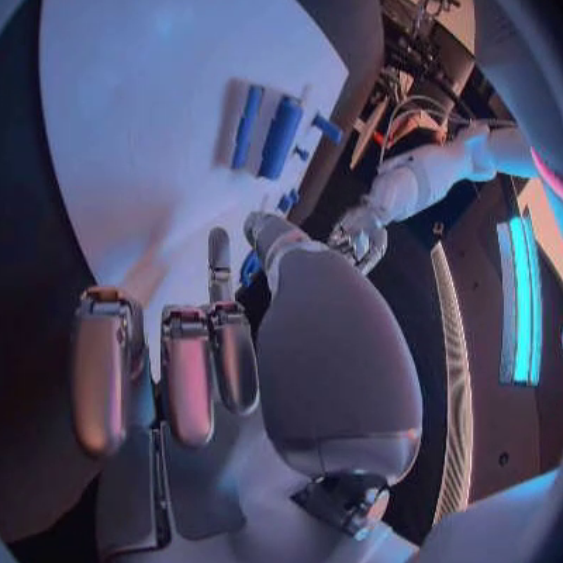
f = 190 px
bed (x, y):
Can't see any bed
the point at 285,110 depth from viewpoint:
0.129 meters
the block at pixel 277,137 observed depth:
0.143 meters
